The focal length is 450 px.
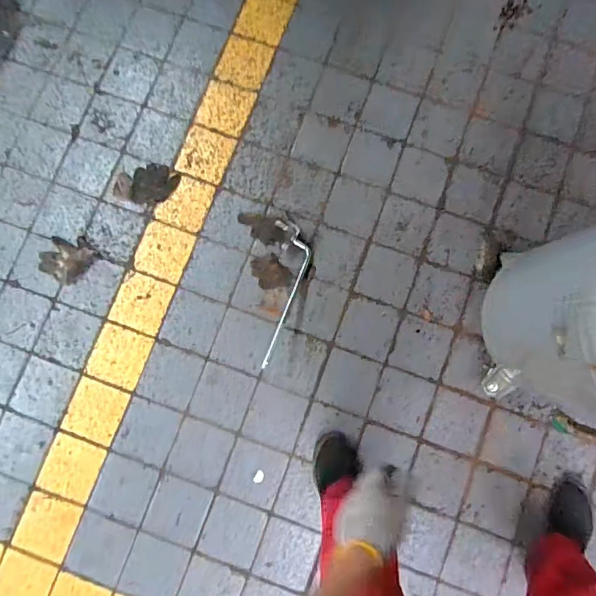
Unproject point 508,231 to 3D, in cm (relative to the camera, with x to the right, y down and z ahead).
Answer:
(61.1, -19.3, 122.4)

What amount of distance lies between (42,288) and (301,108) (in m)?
0.907

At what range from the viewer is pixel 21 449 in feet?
4.585

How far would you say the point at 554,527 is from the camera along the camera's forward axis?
1151mm

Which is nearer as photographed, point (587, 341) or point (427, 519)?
point (587, 341)

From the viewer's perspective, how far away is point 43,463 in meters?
1.369

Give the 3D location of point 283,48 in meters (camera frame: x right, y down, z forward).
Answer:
(-0.038, -0.768, 1.336)

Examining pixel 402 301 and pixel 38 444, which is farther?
pixel 38 444

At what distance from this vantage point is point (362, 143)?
1.278 m

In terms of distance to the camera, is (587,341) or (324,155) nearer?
(587,341)

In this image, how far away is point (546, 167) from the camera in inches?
47.34

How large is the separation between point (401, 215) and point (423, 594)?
1.002 metres

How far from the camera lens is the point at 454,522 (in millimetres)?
1215

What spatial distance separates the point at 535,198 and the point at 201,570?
1.359m

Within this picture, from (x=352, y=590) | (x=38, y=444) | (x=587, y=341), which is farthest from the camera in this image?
(x=38, y=444)

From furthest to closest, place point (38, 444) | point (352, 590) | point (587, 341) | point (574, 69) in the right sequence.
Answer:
point (38, 444) → point (574, 69) → point (587, 341) → point (352, 590)

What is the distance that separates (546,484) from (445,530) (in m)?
0.293

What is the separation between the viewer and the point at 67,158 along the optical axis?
1427 mm

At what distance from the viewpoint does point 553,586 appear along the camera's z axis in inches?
38.55

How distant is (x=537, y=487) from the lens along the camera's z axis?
1.180 m

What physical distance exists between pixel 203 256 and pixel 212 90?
20.31 inches

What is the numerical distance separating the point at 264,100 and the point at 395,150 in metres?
0.426

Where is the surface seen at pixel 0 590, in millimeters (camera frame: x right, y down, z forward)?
(-754, 746, 1355)
